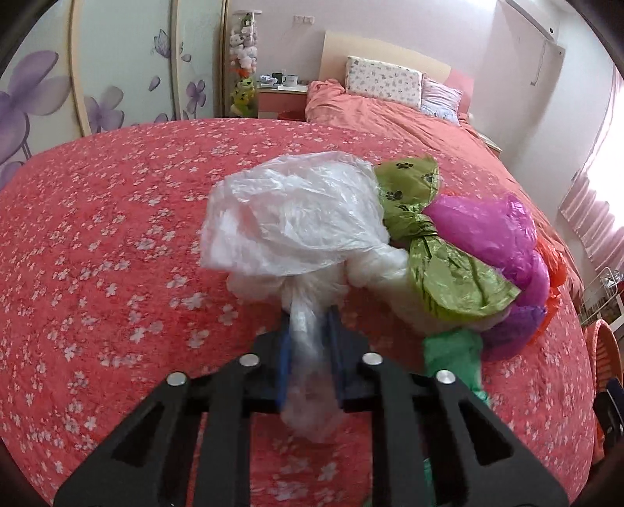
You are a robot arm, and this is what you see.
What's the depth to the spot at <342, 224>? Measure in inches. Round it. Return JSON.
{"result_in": 5}

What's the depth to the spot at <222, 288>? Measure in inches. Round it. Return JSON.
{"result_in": 5}

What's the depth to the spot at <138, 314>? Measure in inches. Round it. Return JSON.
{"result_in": 5}

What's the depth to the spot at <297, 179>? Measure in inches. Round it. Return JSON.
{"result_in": 5}

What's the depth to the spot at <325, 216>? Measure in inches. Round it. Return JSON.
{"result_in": 5}

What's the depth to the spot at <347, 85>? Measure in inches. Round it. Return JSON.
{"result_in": 61}

